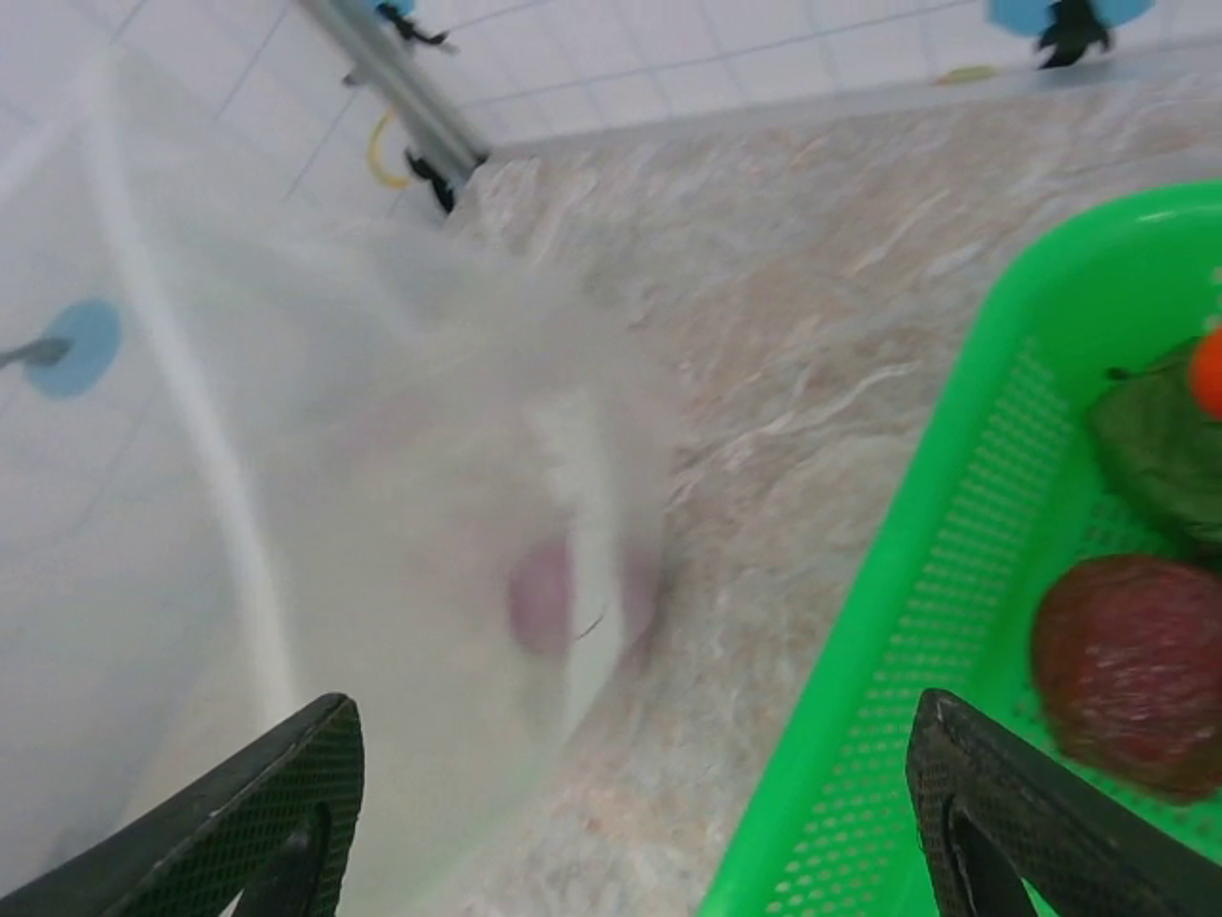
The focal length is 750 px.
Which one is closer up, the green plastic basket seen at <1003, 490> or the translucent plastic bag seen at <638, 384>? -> The green plastic basket
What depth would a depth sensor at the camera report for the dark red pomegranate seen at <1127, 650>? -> Around 23.7 cm
